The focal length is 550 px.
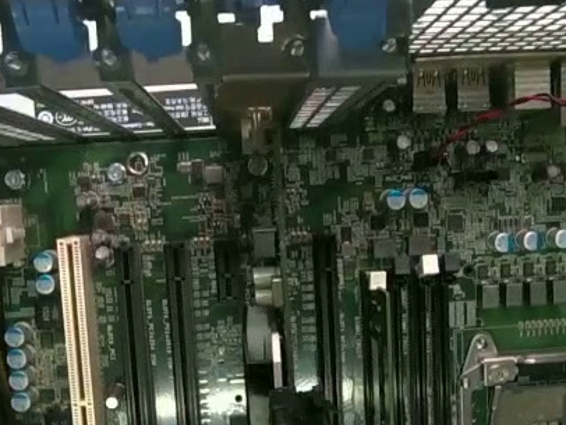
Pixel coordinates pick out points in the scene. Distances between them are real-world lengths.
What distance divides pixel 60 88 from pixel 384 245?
147 mm

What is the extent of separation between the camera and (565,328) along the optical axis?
0.241 metres

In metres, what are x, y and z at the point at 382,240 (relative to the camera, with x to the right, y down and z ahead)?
(0.042, 0.012, 0.232)

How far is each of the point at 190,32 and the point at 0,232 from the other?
128 mm

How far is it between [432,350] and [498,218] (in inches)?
2.51

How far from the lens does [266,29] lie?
0.121m

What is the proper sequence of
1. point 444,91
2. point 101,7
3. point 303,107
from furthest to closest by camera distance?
1. point 444,91
2. point 303,107
3. point 101,7

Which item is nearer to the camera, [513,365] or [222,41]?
[222,41]

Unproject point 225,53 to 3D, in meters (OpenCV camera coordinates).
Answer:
(-0.013, -0.035, 0.121)

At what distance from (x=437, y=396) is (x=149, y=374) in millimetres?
125

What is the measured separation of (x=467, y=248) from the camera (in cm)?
23.7

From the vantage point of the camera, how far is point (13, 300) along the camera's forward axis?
0.225 meters

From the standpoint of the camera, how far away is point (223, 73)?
4.78 inches

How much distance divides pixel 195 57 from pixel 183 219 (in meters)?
0.117

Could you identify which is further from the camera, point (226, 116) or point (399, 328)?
point (399, 328)

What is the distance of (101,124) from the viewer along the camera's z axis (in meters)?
0.188

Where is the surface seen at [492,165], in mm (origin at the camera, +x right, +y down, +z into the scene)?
(89, -20, 236)

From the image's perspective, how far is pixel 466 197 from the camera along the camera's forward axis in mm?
237

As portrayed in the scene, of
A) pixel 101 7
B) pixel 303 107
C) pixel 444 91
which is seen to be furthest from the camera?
pixel 444 91

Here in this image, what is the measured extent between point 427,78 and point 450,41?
0.039 meters

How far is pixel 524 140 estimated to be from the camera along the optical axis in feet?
0.778

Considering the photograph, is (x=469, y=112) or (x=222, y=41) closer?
(x=222, y=41)

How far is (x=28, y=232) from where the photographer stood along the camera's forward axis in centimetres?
22.4
